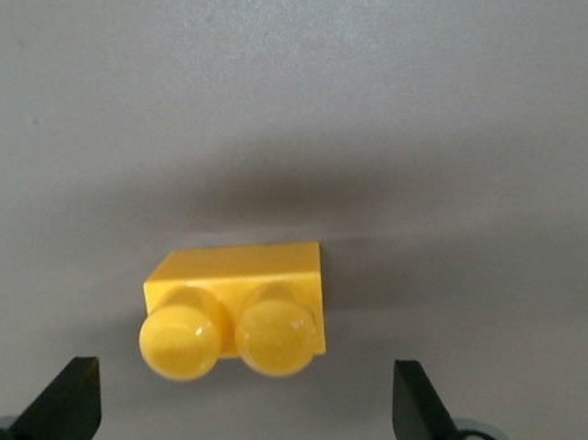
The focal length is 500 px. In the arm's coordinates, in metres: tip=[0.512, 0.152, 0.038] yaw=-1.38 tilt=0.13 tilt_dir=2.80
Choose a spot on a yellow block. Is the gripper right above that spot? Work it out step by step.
Yellow block: at (245, 302)
Going straight down, the gripper lands at: (248, 370)
Error right in the image ≈ -0.001 m
Error up in the image ≈ 0.020 m
Image right, in the arm's axes = (cos(yaw), sin(yaw)) = (cos(-1.38), sin(-1.38)) = (0.190, -0.982)
Image up, in the arm's axes = (-sin(yaw), cos(yaw)) = (0.982, 0.190)
Move = error right · image right + error up · image up = -0.001 · (0.190, -0.982) + 0.020 · (0.982, 0.190) = (0.019, 0.005) m
Goal = tip + move = (0.512, 0.152) + (0.019, 0.005) = (0.531, 0.157) m
Distance to move = √(0.019² + 0.005²) = 0.01965 m
Lined up (within 0.02 m)? 0.01965 < 0.02, so yes
